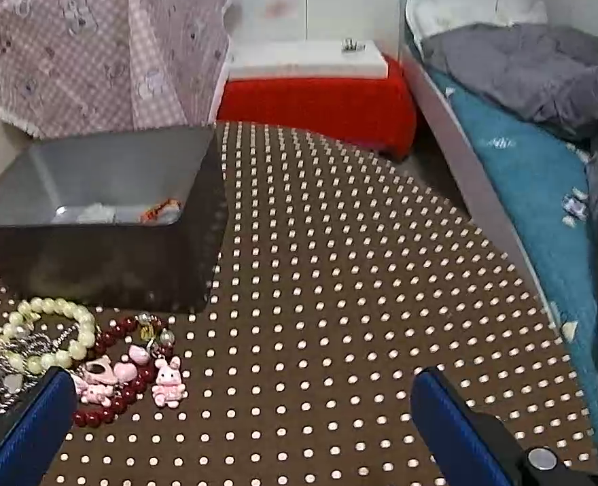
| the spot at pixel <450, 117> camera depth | 106.1 centimetres |
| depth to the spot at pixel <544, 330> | 21.6 centimetres |
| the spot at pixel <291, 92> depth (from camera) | 134.3 centimetres |
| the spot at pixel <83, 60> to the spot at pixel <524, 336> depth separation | 64.7 centimetres |
